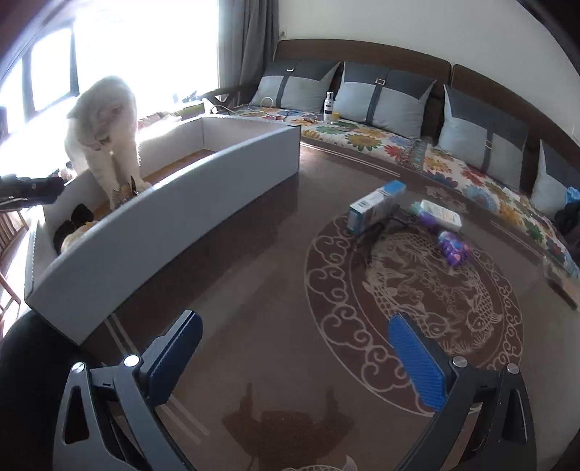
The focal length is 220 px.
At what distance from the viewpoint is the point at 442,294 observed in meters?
0.237

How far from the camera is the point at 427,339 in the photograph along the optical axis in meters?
0.078

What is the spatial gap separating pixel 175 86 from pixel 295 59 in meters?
0.901

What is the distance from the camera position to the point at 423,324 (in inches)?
8.22

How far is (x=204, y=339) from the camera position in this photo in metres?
0.196

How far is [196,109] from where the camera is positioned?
49.29 inches

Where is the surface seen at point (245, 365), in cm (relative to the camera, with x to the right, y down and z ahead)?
(-4.4, 10.7, 18.1)

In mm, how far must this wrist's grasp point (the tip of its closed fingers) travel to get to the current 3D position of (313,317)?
98

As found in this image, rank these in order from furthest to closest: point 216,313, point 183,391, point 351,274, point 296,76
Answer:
point 296,76, point 351,274, point 216,313, point 183,391

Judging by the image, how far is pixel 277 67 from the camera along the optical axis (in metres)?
1.216

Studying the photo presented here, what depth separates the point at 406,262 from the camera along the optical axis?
0.275 m

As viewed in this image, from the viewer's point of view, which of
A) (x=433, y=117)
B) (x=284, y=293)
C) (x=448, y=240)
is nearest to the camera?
(x=284, y=293)

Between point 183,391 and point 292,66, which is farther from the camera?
point 292,66

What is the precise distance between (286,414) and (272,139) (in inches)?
14.31

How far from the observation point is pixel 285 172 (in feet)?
1.319

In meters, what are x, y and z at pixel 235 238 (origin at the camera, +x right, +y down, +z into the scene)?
(-0.078, -0.014, 0.298)

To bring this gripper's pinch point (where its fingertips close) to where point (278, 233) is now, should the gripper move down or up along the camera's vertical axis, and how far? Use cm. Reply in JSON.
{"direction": "up", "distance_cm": 5.8}

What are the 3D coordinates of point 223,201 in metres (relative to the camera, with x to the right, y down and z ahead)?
(-0.100, -0.068, 0.304)

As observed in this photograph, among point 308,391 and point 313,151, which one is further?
point 313,151

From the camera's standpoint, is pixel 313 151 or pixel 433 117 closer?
pixel 313 151

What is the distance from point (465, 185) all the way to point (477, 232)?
485mm

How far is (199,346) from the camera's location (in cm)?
19.0

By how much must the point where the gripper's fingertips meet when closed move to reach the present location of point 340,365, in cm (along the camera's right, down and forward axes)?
(4.2, 7.1, 5.4)

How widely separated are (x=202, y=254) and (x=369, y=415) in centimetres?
26.4

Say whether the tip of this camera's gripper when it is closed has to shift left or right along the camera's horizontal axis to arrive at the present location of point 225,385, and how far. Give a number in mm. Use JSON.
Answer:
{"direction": "left", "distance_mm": 61}

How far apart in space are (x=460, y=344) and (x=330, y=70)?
1.562 meters

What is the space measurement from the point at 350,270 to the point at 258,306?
0.117m
